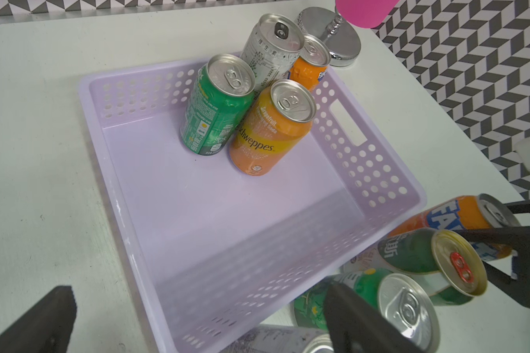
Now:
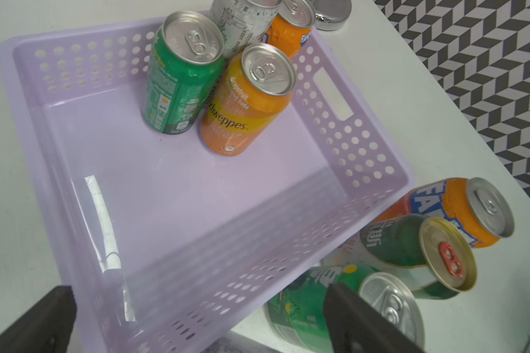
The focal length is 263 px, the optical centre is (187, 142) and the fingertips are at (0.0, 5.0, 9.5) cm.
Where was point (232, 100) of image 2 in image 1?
[262, 126]
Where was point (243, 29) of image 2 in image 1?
[271, 68]
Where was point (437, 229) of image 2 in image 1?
[448, 240]
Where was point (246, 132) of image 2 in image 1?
[272, 153]
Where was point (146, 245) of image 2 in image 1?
[184, 251]
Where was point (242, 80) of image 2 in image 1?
[271, 109]
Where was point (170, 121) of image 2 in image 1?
[206, 143]
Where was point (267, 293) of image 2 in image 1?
[289, 295]
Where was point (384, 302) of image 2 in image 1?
[401, 299]
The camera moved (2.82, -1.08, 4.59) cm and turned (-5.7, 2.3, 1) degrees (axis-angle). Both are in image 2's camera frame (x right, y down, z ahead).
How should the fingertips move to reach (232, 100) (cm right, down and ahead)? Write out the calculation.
Match in image 1: (262, 126)
Lens distortion: small
Corrected for the turn = (262, 126) rotated by (5.7, -2.3, -1) degrees = (251, 99)
Disparity in x = 251 - 232 = 19 px
Pixels from centre = 251 - 187 = 64 px
Depth = (focal length * move right - pixels from centre * move ahead) / disparity = (263 * 2.82 - 64 * 4.59) / 19 = (741.66 - 293.76) / 19 = 447.9 / 19 = 23.6 cm
Right of the camera ≈ 4.1 cm
Down from the camera ≈ -3.6 cm
Offset = (right, down, depth) - fingertips = (4.1, -3.6, 23.6) - (0.0, 5.0, 9.5) = (4.1, -8.6, 14.1) cm
Would the fingertips close on that exact spot? no
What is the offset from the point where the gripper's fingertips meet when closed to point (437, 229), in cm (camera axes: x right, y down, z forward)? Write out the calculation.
Match in image 1: (448, 240)
Lens distortion: small
Corrected for the turn = (448, 240) rotated by (5.7, -2.3, -1) degrees = (422, 204)
Disparity in y = 204 - 229 = -25 px
Pixels from centre = 204 - 142 = 62 px
Depth = (focal length * move down - pixels from centre * move ahead) / disparity = (263 * (-1.08) - 62 * 4.59) / (-25) = (-284.04 - 284.58) / (-25) = -568.62 / (-25) = 22.7 cm
Right of the camera ≈ 21.5 cm
Down from the camera ≈ 6.9 cm
Offset = (right, down, depth) - fingertips = (21.5, 6.9, 22.7) - (0.0, 5.0, 9.5) = (21.5, 1.9, 13.2) cm
Would the fingertips close on that exact spot? no
